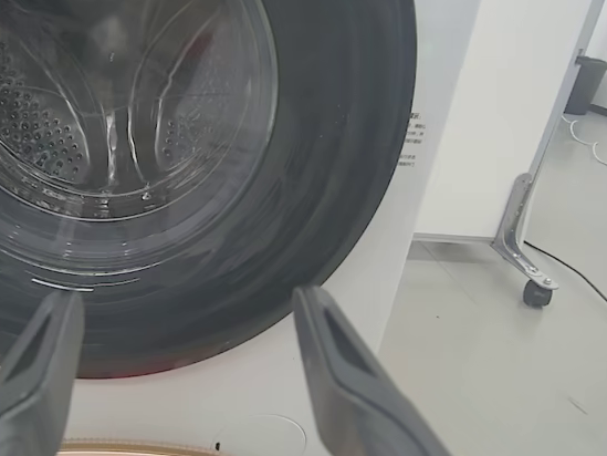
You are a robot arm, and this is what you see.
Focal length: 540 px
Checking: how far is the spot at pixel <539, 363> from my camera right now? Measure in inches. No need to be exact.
Around 39 in

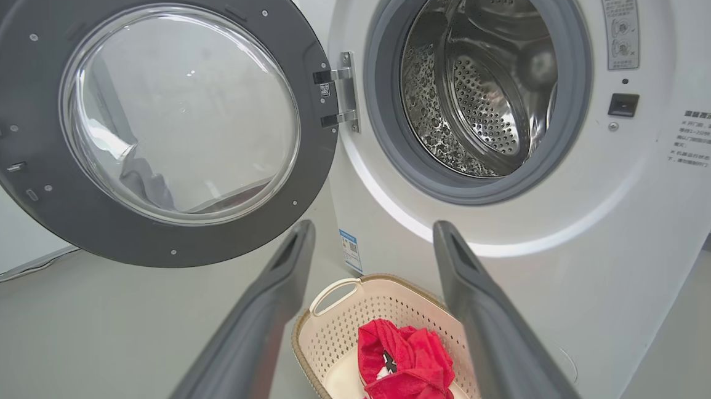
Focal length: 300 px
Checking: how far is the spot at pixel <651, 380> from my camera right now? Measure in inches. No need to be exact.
Around 18 in

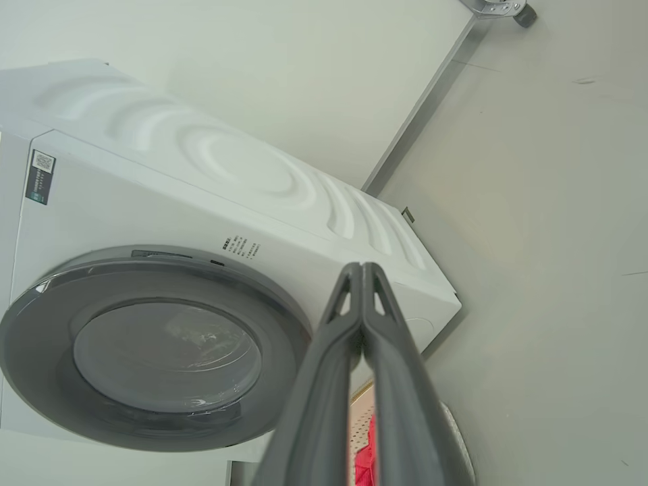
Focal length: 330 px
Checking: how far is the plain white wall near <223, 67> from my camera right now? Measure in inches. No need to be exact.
Around 37 in

